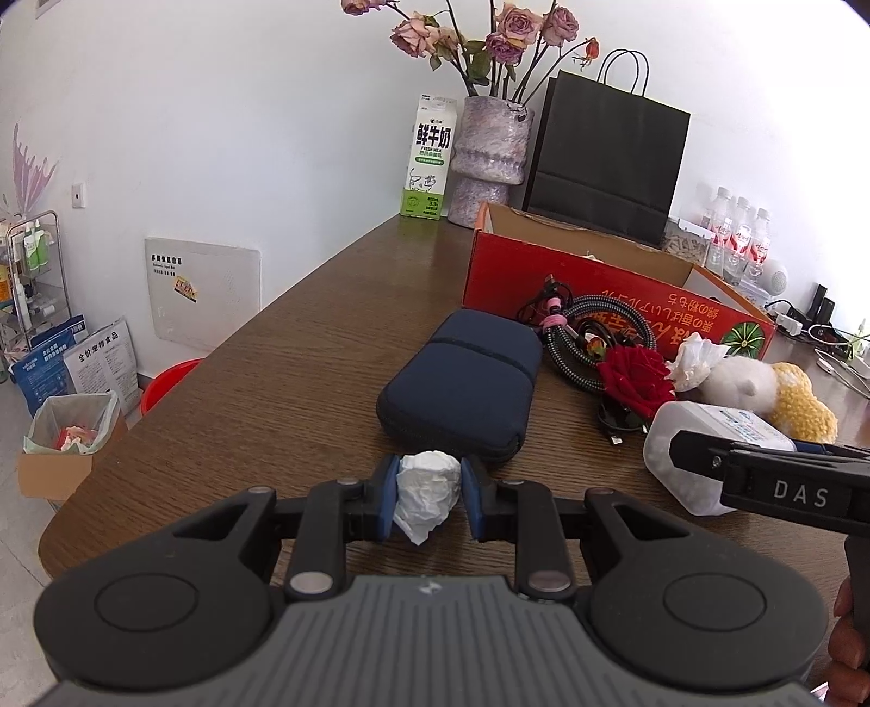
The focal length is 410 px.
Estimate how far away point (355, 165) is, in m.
0.763
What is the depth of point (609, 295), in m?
0.307
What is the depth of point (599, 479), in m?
0.193
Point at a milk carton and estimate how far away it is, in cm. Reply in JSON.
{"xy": [436, 113], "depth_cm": 60.9}
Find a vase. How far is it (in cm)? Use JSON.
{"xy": [490, 146], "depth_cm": 59.7}
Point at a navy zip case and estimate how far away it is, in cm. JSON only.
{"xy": [460, 398], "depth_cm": 19.0}
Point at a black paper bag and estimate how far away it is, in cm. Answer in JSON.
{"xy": [608, 150], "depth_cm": 57.8}
